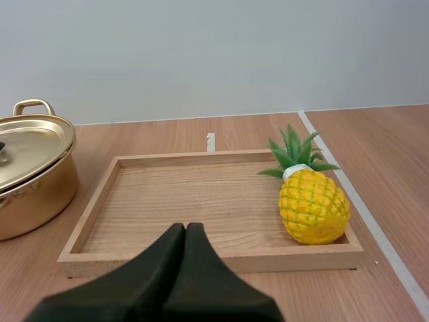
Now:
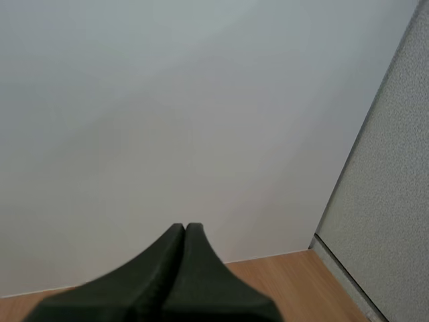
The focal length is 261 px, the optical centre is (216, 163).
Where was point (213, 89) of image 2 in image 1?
out of view
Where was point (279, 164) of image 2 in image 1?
out of view
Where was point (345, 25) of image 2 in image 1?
out of view
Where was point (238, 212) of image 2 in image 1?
[355, 24]
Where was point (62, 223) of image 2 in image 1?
[161, 24]
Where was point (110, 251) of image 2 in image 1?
[207, 73]
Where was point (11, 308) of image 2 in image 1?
[122, 128]
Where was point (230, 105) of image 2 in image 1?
out of view
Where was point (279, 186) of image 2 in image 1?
out of view
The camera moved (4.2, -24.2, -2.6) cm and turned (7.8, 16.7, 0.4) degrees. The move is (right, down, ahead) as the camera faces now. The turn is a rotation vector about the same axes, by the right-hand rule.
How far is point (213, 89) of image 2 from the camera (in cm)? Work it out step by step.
In image 1: out of view, so can't triangulate
Depth ≈ 33.4 cm
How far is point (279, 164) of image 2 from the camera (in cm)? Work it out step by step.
In image 1: out of view, so can't triangulate
Depth ≈ 43.9 cm
